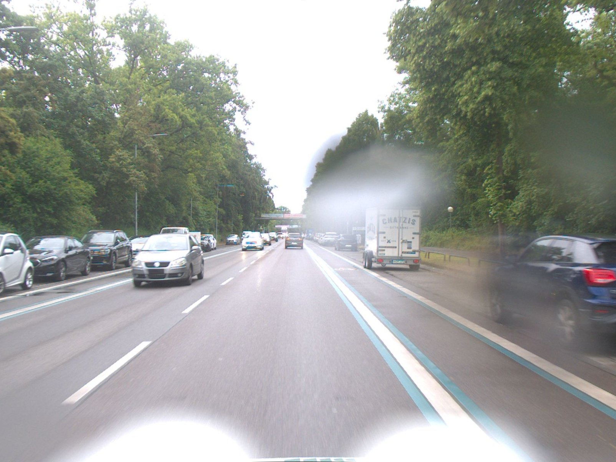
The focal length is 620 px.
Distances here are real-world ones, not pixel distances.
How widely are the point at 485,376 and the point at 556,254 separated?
3342mm

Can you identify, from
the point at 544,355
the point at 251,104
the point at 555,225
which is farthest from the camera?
the point at 251,104

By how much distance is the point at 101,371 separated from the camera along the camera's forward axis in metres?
6.57

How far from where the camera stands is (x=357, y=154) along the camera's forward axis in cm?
5636

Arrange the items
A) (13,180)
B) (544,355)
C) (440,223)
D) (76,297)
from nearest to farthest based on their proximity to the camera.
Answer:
1. (544,355)
2. (76,297)
3. (13,180)
4. (440,223)

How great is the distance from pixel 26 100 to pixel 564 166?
85.2ft

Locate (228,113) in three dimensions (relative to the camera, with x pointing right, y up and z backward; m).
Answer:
(-6.79, 9.51, -52.71)

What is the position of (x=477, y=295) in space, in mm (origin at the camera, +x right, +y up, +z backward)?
(4279, -1538, -15757)

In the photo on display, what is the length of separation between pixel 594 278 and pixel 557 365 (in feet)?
4.59

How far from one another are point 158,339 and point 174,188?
172 feet

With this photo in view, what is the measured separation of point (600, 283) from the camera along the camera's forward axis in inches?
306

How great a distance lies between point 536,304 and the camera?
9.42 meters

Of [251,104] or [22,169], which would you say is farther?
[251,104]

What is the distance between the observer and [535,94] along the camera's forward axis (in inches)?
801

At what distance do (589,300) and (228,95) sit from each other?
156 ft

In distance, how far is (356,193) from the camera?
58313mm

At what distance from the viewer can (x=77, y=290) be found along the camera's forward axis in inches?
657

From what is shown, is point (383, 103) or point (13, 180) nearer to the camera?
point (13, 180)

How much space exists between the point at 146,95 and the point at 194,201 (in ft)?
74.2

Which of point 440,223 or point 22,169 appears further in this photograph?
point 440,223

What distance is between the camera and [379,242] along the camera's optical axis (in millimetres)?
25500

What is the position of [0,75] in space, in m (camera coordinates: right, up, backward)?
(-10.57, 5.10, -21.21)

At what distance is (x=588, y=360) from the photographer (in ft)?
24.9
